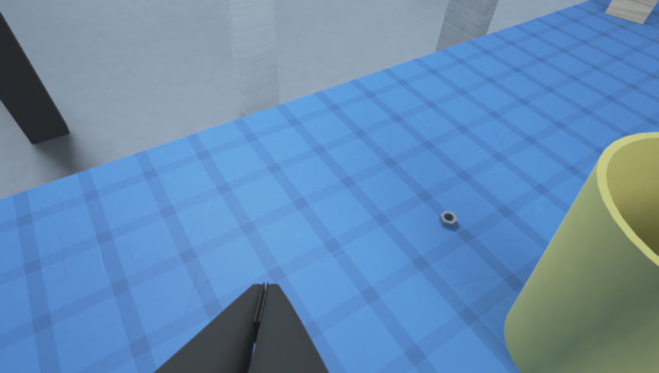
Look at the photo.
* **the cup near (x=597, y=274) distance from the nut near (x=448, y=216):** 12.9 cm
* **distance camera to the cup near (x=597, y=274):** 12.8 cm
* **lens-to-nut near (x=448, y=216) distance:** 25.6 cm
